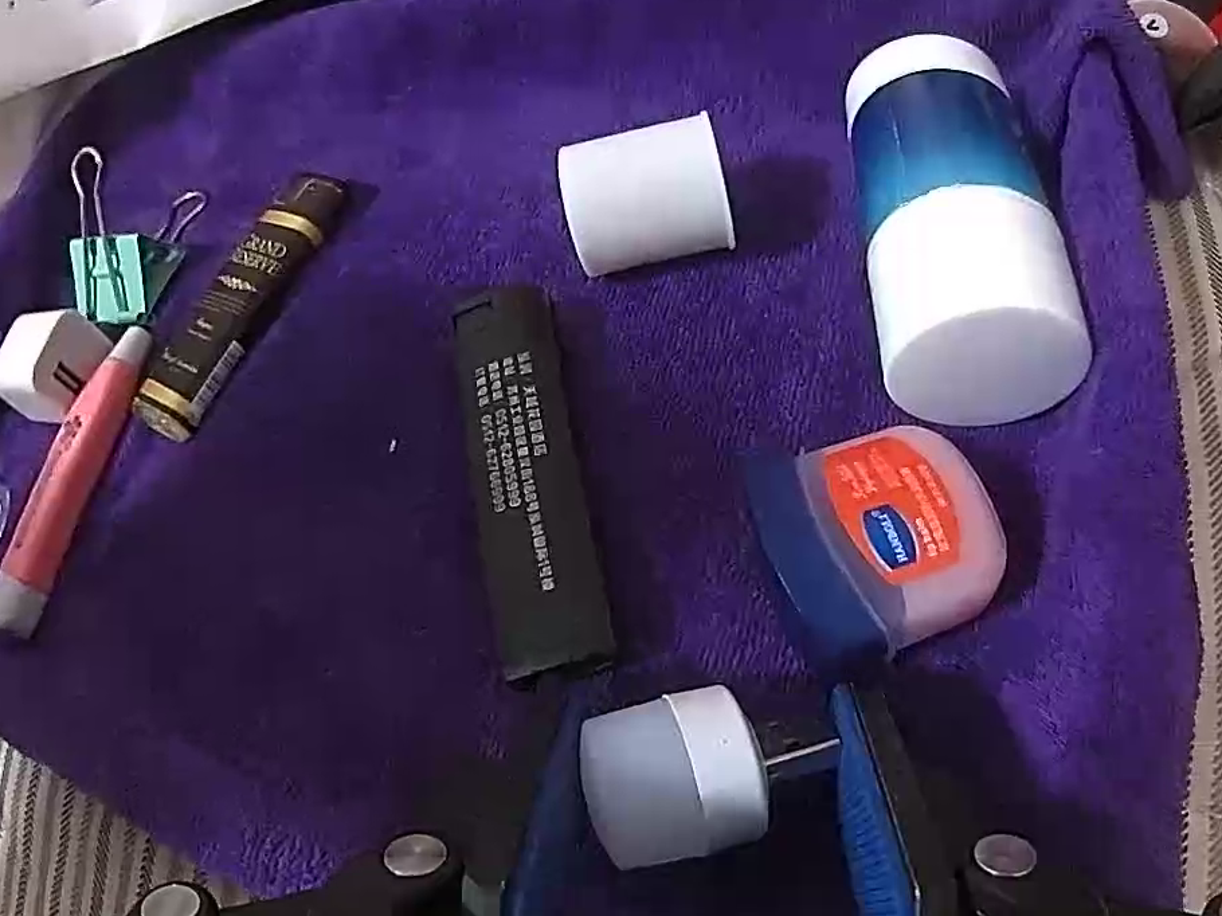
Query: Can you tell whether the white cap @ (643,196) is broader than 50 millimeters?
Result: No.
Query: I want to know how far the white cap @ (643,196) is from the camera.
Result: Roughly 5.9 inches.
